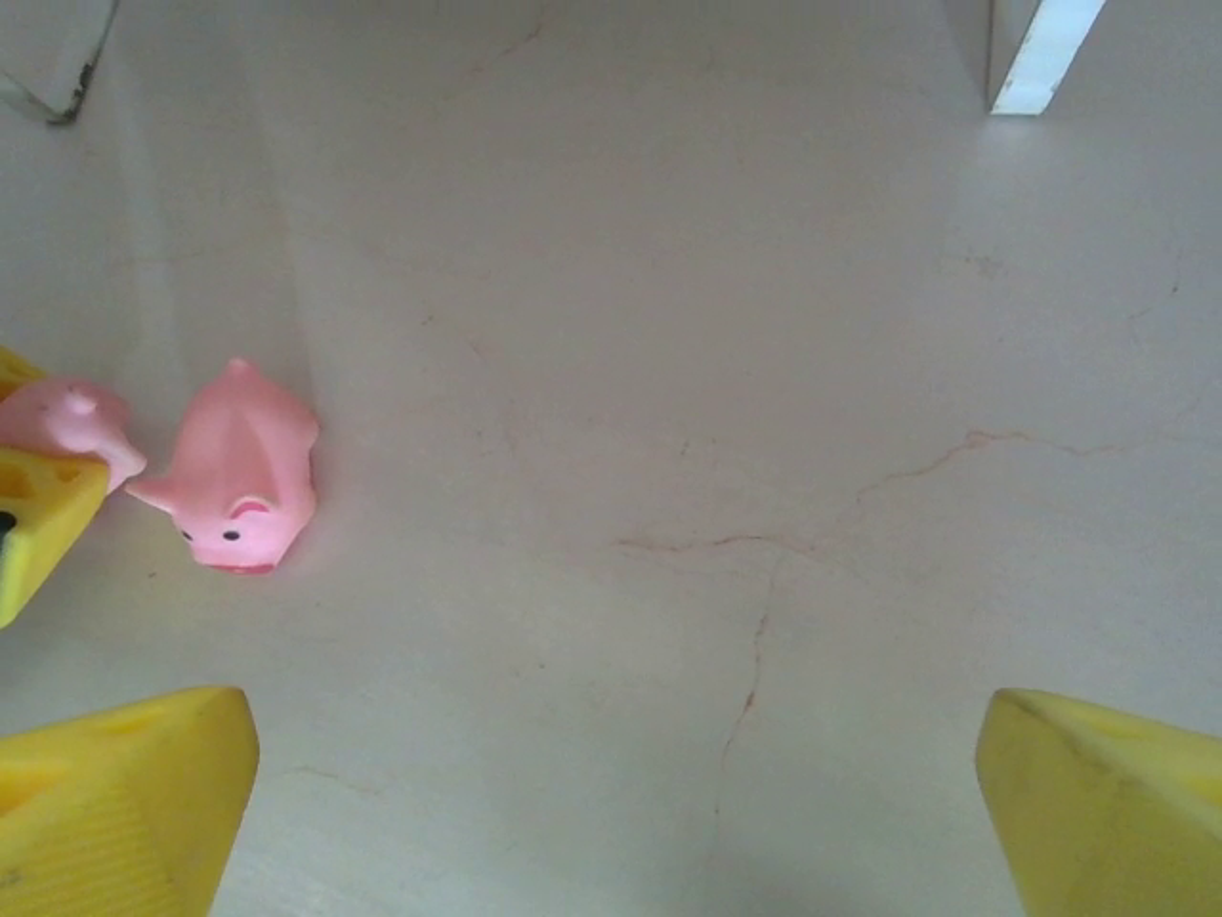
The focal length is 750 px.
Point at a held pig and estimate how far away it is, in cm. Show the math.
Position in the image: (75, 421)
Endpoints: (63, 454), (95, 386)
Size in the image = sqrt((95 - 63)^2 + (454 - 386)^2) = 75 px
Actual size: about 1.8 cm
Depth = focal length * actual size / size in the image = 750 * 1.8 / 75 = 18.0 cm
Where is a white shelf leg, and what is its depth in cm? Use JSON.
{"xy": [1043, 54], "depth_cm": 16.1}
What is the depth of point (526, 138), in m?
0.205
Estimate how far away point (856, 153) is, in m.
0.187
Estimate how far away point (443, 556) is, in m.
0.180
